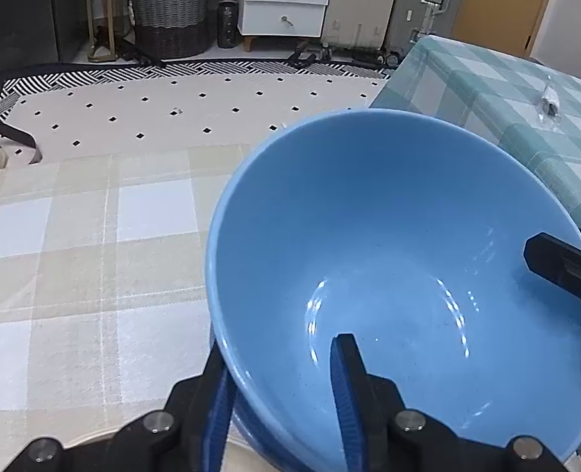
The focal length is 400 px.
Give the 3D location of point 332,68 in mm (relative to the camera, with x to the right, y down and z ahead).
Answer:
(177, -698, 1535)

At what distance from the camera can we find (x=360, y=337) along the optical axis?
0.578 feet

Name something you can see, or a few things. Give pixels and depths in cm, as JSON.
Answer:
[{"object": "beige checked table", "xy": [33, 266], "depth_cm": 29.5}, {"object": "teal checked table", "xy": [514, 106], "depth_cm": 47.3}, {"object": "light blue bowl", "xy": [392, 266], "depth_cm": 19.6}]

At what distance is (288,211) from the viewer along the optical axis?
6.57 inches

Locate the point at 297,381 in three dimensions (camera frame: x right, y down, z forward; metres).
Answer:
(0.003, 0.058, 0.149)

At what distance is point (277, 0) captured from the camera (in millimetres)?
1370

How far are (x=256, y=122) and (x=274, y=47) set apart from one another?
25.77 inches

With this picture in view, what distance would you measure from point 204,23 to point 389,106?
3.716ft

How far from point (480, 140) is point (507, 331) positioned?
0.094 meters

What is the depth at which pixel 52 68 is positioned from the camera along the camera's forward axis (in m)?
1.246

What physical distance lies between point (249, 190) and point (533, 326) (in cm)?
14.2

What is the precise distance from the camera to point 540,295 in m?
0.157

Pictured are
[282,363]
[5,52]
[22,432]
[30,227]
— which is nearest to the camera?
[282,363]

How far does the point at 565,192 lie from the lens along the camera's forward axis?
0.347 m

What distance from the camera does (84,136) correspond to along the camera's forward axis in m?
1.013

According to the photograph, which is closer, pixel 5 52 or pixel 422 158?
pixel 422 158

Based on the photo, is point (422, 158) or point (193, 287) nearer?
point (422, 158)

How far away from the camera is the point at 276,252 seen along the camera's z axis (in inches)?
6.38
